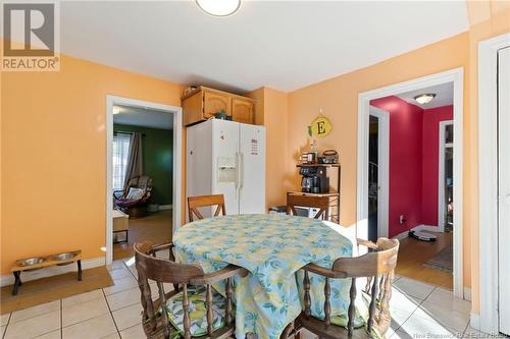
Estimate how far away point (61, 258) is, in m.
2.658
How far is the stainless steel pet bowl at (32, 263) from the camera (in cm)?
250.8
